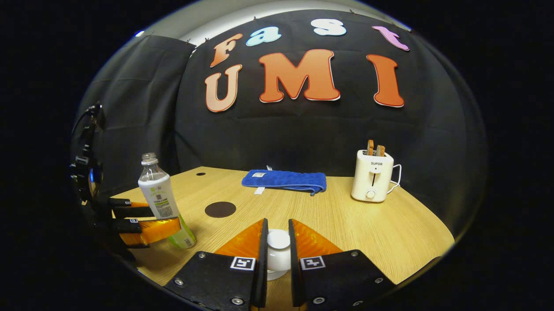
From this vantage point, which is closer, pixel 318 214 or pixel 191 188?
pixel 318 214

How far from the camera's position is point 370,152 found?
1.239ft

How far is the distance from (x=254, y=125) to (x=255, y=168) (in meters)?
0.25

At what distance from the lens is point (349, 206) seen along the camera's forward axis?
1.093 ft

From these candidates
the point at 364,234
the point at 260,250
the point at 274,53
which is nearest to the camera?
the point at 260,250

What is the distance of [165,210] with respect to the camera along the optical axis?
0.15 metres

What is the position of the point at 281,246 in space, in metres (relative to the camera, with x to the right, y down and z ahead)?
(0.004, 0.092, 0.101)

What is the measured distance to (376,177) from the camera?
1.014 feet

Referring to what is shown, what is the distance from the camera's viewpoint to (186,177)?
2.092ft

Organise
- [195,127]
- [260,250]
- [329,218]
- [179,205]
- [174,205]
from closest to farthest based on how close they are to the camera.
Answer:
[260,250], [174,205], [329,218], [179,205], [195,127]

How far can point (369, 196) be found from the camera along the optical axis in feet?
1.04

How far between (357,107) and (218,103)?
2.263ft

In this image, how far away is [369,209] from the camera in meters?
0.30

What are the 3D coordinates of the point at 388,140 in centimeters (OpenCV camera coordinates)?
(45.2, -7.2, 43.3)

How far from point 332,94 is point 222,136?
59.9cm

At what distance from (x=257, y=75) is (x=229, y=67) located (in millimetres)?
218

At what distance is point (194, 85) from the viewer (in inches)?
29.00

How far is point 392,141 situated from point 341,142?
229mm

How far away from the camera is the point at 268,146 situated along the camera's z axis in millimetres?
648

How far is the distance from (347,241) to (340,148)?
0.42m

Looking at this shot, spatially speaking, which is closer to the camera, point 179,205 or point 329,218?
point 329,218

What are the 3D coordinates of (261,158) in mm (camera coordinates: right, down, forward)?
(-75, 17, 679)
